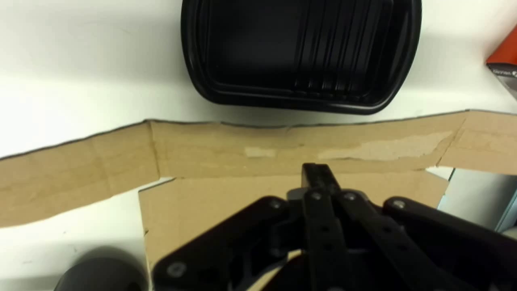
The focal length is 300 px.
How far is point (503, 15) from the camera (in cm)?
36.2
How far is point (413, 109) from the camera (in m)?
0.39
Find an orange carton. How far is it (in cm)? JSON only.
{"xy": [506, 53], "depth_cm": 36.2}
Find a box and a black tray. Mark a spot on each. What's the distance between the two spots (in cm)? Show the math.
Box: at (238, 186), depth ≈ 23.3 cm
Black tray: at (282, 53), depth ≈ 33.5 cm
Difference in the image plane ≈ 14.3 cm
Depth difference = 33.5 − 23.3 = 10.2 cm
Distance = √(difference in the image plane² + depth difference²) = √(14.3² + 10.2²) = 17.6 cm
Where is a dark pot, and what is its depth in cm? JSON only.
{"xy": [101, 277], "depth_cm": 34.3}
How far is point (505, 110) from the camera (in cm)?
42.0
